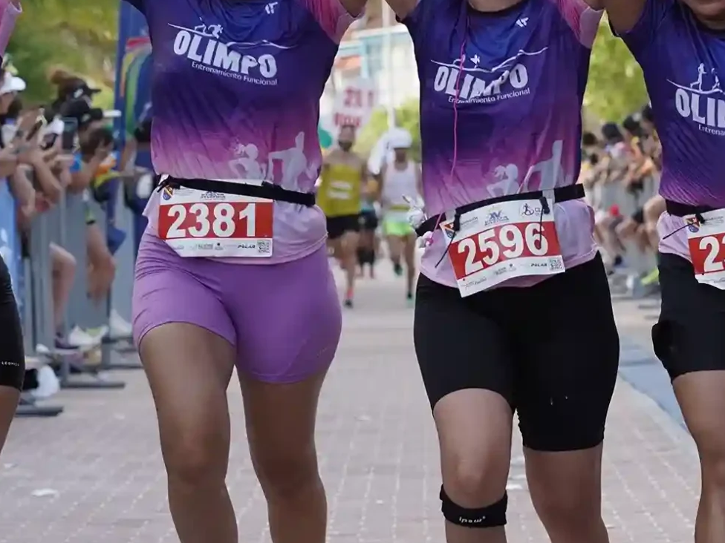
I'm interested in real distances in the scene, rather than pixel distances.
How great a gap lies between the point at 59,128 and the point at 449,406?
12.5 m

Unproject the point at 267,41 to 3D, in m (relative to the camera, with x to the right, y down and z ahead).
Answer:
(-0.25, -0.61, 6.27)

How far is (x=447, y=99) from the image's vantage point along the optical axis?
6069 mm

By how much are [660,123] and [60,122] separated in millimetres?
12927

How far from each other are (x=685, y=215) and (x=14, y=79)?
35.1 feet

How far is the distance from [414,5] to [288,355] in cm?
98

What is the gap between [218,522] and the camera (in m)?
6.42

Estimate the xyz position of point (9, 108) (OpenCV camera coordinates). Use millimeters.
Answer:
(-2529, -1168, 16935)

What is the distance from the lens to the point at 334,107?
44.0 meters

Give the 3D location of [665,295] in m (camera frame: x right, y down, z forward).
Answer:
(0.78, 0.06, 6.13)

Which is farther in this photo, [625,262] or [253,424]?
[625,262]

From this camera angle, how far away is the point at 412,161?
42245mm

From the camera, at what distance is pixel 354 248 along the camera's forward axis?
3170 centimetres

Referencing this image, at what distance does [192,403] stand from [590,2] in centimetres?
146

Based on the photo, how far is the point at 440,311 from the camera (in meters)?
6.10

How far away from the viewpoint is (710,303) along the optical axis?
19.6 feet

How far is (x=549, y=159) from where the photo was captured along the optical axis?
5998 millimetres

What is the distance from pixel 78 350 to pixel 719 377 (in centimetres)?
1413

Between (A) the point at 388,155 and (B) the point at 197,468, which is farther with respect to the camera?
(A) the point at 388,155

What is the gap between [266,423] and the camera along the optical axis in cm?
636

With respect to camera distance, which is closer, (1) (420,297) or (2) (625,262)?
(1) (420,297)
